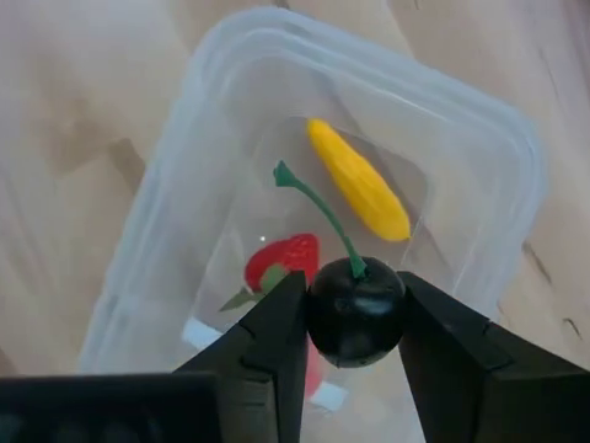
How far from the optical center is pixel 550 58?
0.545ft

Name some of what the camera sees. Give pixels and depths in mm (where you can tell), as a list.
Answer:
- thin green stem (341, 231)
- small dark cherry (355, 320): 83 mm
- red strawberry (280, 266)

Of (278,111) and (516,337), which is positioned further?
(278,111)

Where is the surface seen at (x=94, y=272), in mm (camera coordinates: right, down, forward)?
(-95, 24, 196)

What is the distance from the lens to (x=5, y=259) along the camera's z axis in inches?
7.87

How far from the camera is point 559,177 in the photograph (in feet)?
0.559

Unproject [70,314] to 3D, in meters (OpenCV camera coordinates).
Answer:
(-0.108, 0.045, 0.199)

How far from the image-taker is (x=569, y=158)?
6.66 inches

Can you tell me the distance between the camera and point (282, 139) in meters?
0.181

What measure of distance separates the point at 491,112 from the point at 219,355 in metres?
0.162

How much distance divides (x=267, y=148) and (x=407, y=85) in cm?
6.8

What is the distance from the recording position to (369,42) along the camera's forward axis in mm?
169

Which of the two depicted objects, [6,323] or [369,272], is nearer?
[369,272]

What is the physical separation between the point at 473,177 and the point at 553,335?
0.083 meters

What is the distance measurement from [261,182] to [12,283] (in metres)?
0.130

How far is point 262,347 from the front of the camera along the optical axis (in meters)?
0.066

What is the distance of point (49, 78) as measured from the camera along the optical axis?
0.622 feet

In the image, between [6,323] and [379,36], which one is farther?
[6,323]
